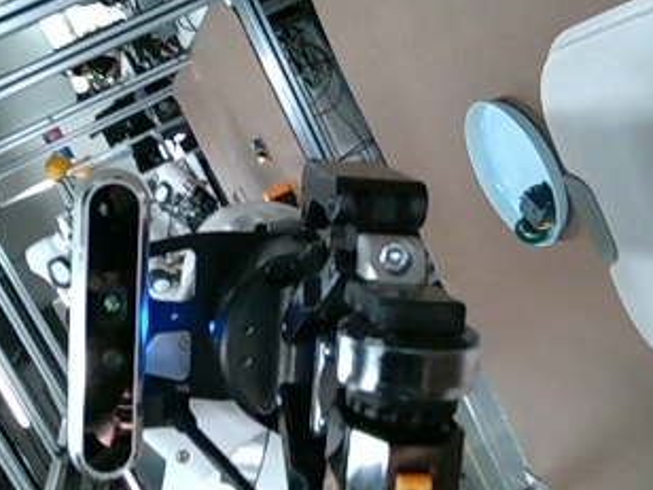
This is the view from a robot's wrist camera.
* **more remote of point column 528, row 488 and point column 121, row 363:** Point column 528, row 488.
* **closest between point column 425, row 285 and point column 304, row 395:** Point column 425, row 285.
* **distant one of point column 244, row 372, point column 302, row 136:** Point column 302, row 136.
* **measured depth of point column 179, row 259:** 33 cm.
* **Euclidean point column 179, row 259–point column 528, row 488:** 140 cm.
